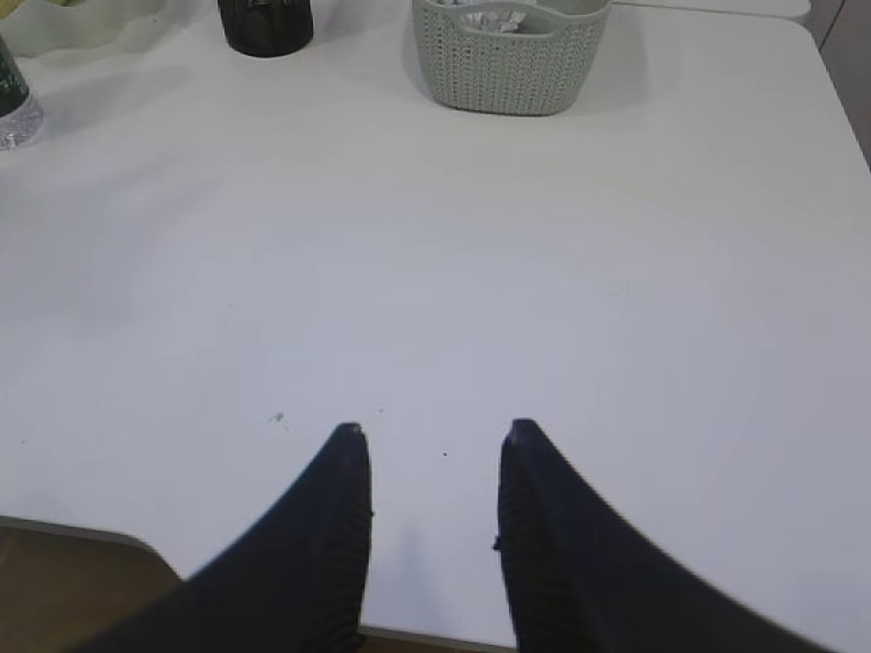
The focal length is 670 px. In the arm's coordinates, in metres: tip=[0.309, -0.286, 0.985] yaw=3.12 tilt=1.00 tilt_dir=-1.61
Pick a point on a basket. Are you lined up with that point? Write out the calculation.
Basket: at (527, 71)
Where the gripper would land if it went straight down: (412, 616)
Error right in the picture ≈ 0.087 m
Error up in the picture ≈ 0.370 m
Picture right, in the arm's axes = (cos(yaw), sin(yaw)) = (cos(3.12), sin(3.12)) = (-1.000, 0.022)
Picture up, in the arm's axes = (-sin(yaw), cos(yaw)) = (-0.022, -1.000)
Move = error right * picture right + error up * picture up = 0.087 * (-1.000, 0.022) + 0.370 * (-0.022, -1.000) = (-0.095, -0.368) m
New position = tip + move = (0.309, -0.286) + (-0.095, -0.368) = (0.214, -0.654) m
Length of the move = sqrt((-0.095)^2 + (-0.368)^2) = 0.380 m
Lined up (within 0.02 m)? 0.380 >= 0.02, so no
